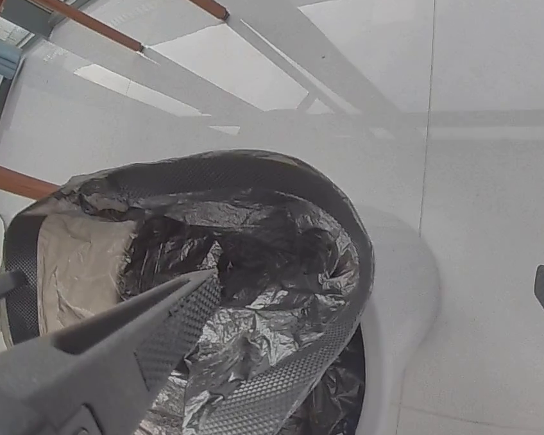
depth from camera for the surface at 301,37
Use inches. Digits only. 17.5
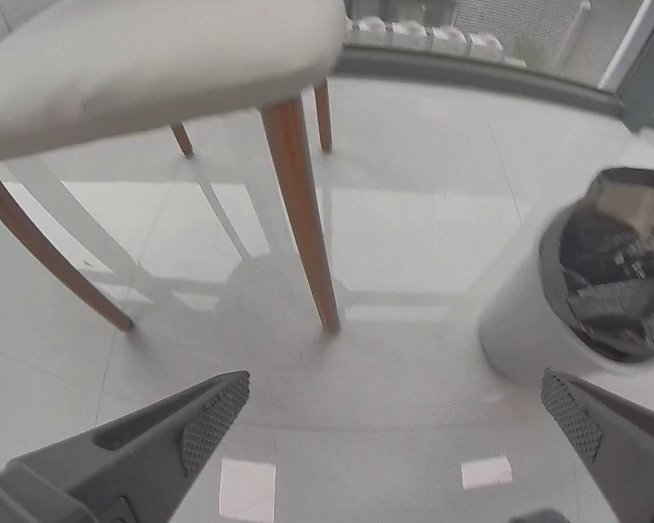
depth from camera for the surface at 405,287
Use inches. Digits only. 20.4
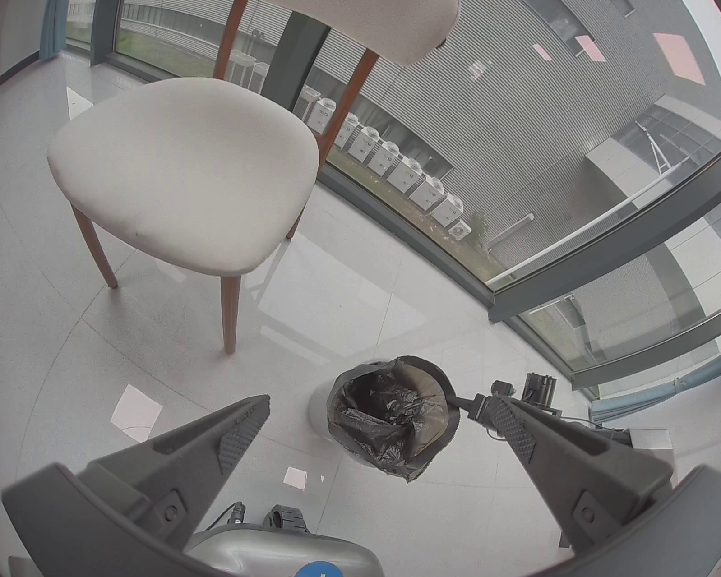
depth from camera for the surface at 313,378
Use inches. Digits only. 24.3
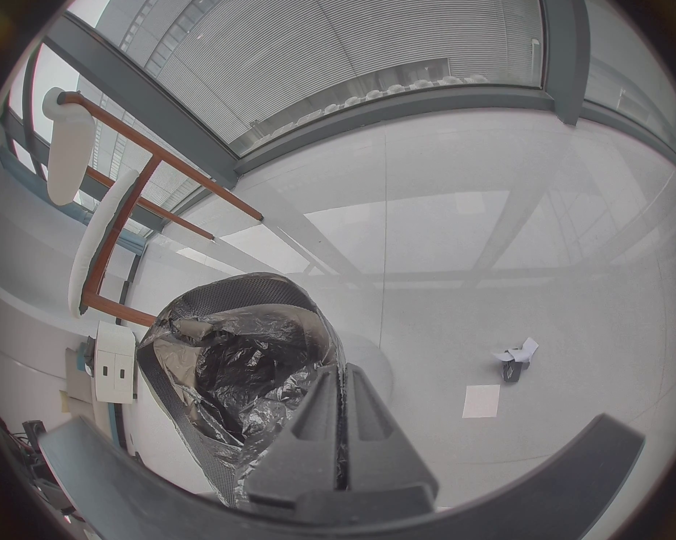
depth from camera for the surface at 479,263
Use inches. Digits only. 11.3
